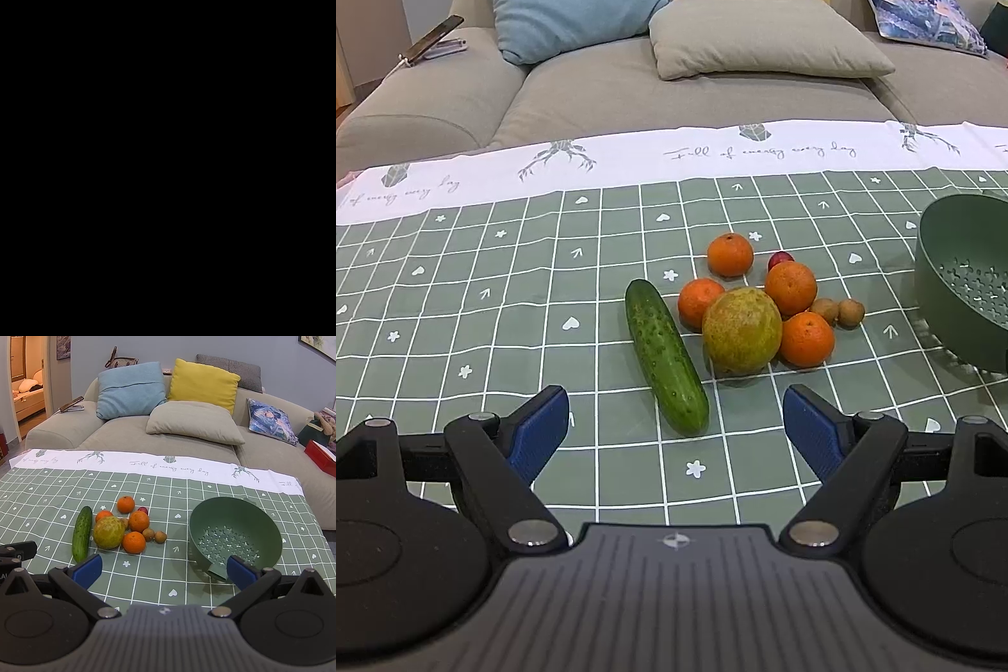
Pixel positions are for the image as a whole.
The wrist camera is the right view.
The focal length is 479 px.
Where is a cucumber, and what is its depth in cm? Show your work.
Position in the image: (665, 355)
Edges: (640, 368), (685, 349)
Size in pixels = √((685 − 640)² + (368 − 349)²) = 49 px
Physical size ≈ 3.8 cm
Depth = focal length × physical size ÷ size in pixels = 479 × 3.8 ÷ 49 = 37.1 cm
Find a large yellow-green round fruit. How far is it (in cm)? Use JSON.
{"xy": [742, 330], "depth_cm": 34.7}
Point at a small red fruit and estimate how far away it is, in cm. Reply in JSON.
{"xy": [780, 258], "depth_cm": 44.6}
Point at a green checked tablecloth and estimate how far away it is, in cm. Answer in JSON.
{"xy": [449, 301], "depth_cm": 45.5}
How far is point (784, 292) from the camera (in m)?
0.405
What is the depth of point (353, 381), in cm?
37.8
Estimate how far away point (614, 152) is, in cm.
65.8
